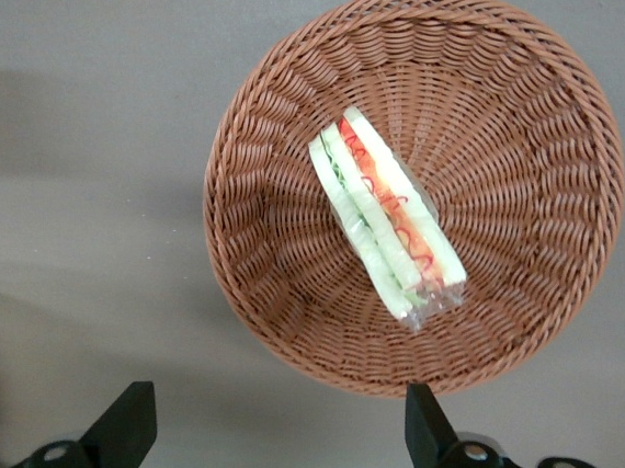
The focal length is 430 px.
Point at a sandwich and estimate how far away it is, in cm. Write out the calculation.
Location: (384, 231)
Edge pixels: (349, 238), (426, 196)
Apparent size = √((426 − 349)² + (238 − 196)²) = 88 px
Physical size ≈ 5.4 cm
Distance from the camera = focal length × physical size ÷ apparent size = 430 × 5.4 ÷ 88 = 26.4 cm
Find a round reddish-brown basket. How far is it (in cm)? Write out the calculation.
Location: (258, 127)
Edge pixels: (203, 207), (622, 177)
Apparent size = √((622 − 203)² + (207 − 177)²) = 420 px
Physical size ≈ 28.8 cm
Distance from the camera = focal length × physical size ÷ apparent size = 430 × 28.8 ÷ 420 = 29.5 cm
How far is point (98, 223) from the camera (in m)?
0.372
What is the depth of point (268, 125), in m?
0.311
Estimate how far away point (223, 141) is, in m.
0.292
